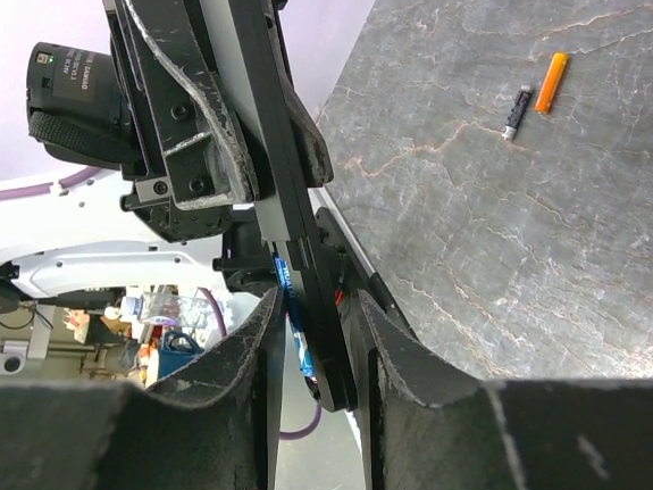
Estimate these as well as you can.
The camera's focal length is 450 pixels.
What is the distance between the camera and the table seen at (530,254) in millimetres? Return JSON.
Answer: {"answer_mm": 324}
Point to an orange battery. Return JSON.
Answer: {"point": [550, 82]}
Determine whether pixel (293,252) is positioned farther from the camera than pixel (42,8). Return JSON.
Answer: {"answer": false}
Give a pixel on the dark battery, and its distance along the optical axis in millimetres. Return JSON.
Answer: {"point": [517, 110], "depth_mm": 349}
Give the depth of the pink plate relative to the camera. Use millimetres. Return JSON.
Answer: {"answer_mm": null}
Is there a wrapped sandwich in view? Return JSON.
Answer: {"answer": false}
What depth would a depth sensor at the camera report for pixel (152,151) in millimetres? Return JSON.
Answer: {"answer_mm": 196}
